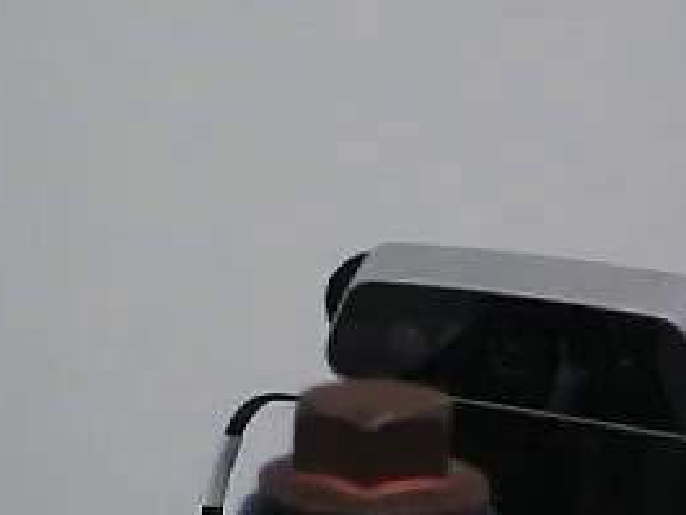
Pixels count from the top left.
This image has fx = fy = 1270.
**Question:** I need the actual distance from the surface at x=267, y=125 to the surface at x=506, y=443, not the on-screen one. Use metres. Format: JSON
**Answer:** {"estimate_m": 0.399}

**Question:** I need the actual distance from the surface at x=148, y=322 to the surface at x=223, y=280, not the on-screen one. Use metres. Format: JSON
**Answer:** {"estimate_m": 0.045}

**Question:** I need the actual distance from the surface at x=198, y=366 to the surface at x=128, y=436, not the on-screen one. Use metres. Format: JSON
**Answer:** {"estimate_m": 0.053}

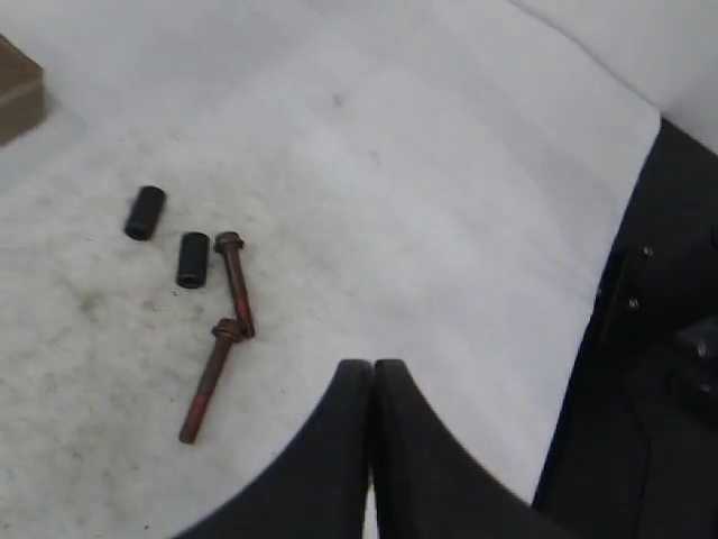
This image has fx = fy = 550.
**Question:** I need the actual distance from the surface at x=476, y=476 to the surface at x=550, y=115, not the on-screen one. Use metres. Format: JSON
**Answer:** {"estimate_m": 0.630}

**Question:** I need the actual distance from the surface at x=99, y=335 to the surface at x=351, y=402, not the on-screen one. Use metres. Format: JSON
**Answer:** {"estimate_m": 0.283}

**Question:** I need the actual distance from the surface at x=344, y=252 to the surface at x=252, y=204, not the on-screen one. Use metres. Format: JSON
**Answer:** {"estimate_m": 0.079}

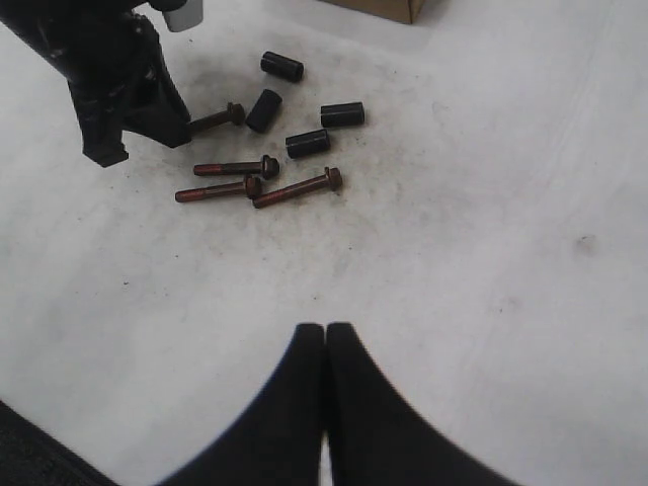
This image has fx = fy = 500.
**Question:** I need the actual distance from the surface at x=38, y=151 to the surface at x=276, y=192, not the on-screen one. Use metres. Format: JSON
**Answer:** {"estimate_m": 0.245}

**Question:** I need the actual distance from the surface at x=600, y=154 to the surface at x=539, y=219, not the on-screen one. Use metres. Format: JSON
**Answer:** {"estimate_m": 0.066}

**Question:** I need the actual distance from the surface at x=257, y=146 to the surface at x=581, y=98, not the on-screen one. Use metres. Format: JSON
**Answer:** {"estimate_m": 0.256}

